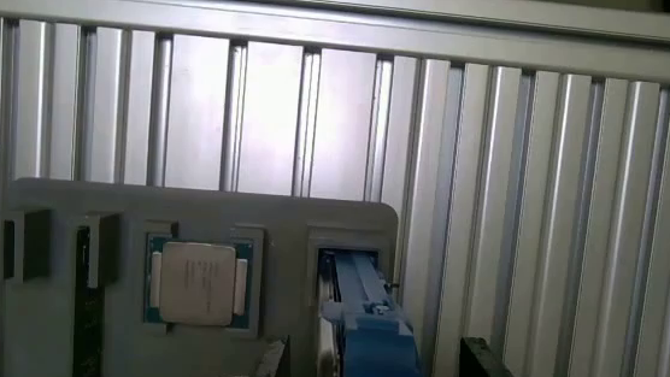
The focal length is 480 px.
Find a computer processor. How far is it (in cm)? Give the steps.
Position in the image: (198, 282)
Edge pixels: (147, 278), (250, 285)
Size in pixels = √((250 − 147)² + (285 − 278)²) = 103 px
Physical size ≈ 5.3 cm
Distance from the camera = focal length × physical size ÷ size in pixels = 480 × 5.3 ÷ 103 = 24.7 cm
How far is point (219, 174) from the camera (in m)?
0.254
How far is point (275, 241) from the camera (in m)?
0.251
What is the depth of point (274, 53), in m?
0.251
